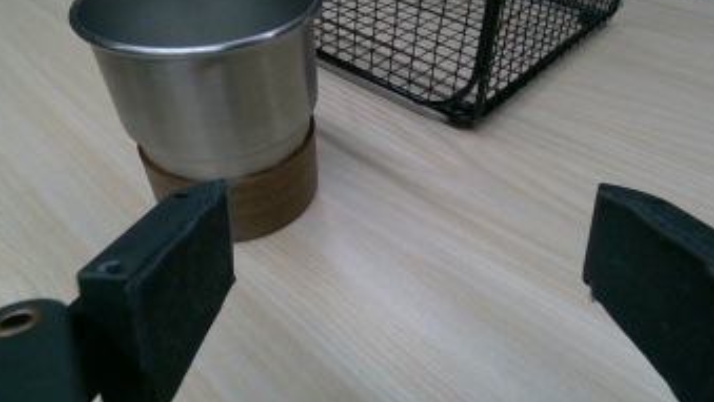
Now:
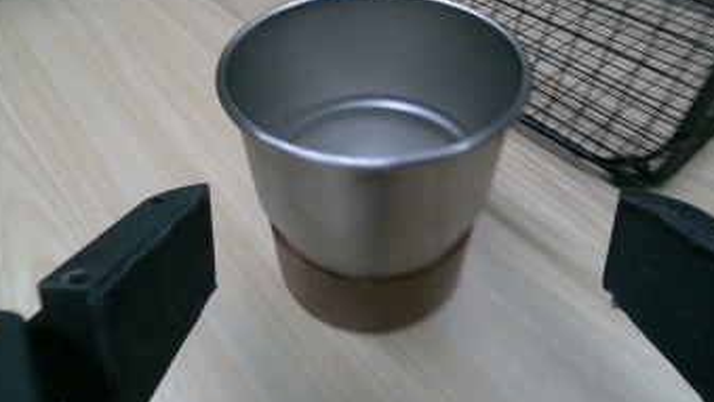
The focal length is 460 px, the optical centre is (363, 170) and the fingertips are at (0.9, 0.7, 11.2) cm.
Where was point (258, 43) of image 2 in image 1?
out of view
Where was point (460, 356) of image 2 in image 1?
[317, 256]
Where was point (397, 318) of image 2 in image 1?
[252, 223]
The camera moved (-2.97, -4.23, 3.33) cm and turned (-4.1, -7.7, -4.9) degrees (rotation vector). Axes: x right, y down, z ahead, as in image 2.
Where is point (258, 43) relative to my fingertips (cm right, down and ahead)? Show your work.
Match in image 1: out of view, so can't triangulate
Depth by eye ≈ 13.5 cm
Right of the camera = (x − centre x) × depth / focal length = (258 − 363) × 13.5 / 460 = -3.1 cm
Down from the camera = (y − centre y) × depth / focal length = (43 − 170) × 13.5 / 460 = -3.7 cm
Offset = (right, down, depth) − fingertips = (-3.1, -3.7, 13.5) − (0.9, 0.7, 11.2) = (-4.0, -4.4, 2.3) cm
Between the fingers? no
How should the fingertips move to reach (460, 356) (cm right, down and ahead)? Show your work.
Match in image 1: (317, 256)
Lens distortion: small
Without the rotation = (317, 256) rotated by (4.1, 7.7, 4.9) degrees = (373, 220)
Disparity in y = 220 − 356 = -136 px
Pixels from centre = 220 − 170 = 50 px
Depth = (focal length × move down − pixels from centre × move ahead) / disparity = (460 × (-4.23) − 50 × 3.33) / (-136) = (-1945.8 − 166.5) / (-136) = -2112.3 / (-136) = 15.5 cm
Right of the camera = (x − centre x) × depth / focal length = (460 − 363) × 15.5 / 460 = 3.3 cm
Down from the camera = (y − centre y) × depth / focal length = (356 − 170) × 15.5 / 460 = 6.3 cm
Offset = (right, down, depth) − fingertips = (3.3, 6.3, 15.5) − (0.9, 0.7, 11.2) = (2.4, 5.6, 4.3) cm
Between the fingers? no
